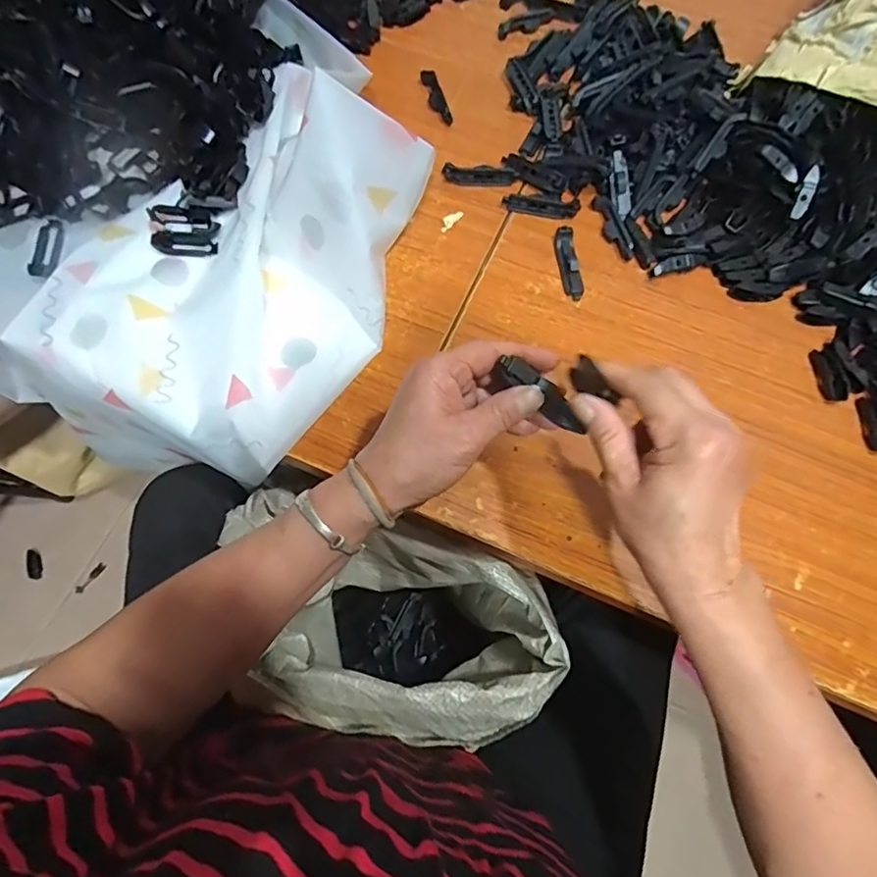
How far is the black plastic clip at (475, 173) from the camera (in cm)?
56.0
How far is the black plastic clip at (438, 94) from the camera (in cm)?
60.5
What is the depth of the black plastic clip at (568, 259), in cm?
52.3
